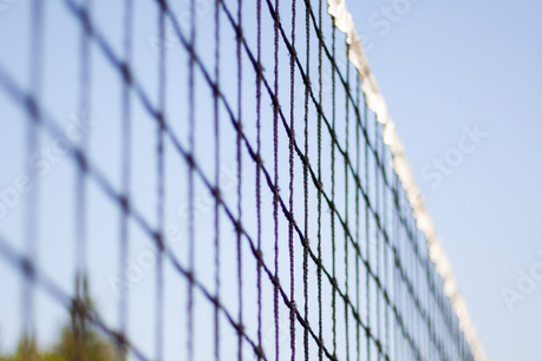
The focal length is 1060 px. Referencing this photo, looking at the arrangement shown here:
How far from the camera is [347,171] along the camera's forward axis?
3.51 metres

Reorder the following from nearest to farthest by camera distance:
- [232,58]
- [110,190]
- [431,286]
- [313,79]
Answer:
1. [110,190]
2. [232,58]
3. [313,79]
4. [431,286]

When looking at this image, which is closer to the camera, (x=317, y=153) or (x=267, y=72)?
(x=267, y=72)

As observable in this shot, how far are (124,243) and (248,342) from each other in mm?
647

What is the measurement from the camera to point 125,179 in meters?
1.74

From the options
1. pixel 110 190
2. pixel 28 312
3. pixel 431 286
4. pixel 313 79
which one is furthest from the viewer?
pixel 431 286

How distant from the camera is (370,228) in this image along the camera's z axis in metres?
3.89

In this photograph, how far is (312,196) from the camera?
3171 mm

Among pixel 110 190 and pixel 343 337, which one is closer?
pixel 110 190

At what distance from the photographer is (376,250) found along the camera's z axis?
4.01 meters

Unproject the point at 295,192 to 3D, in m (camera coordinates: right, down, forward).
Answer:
(0.07, 0.03, 2.82)

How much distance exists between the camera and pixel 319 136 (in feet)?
10.4

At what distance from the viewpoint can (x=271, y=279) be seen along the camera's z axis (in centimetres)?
254

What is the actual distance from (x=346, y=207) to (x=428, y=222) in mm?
1841

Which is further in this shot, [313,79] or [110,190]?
[313,79]

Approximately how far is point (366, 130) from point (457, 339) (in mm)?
2727

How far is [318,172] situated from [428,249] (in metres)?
2.43

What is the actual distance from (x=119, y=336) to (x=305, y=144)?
138 centimetres

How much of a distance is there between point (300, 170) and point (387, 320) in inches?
56.1

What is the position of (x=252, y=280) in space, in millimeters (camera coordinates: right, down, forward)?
(-46, 245, 2604)

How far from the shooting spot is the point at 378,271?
396 cm

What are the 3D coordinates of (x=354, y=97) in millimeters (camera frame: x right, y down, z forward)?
(293, -289, 3716)

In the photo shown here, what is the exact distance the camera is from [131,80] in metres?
1.85
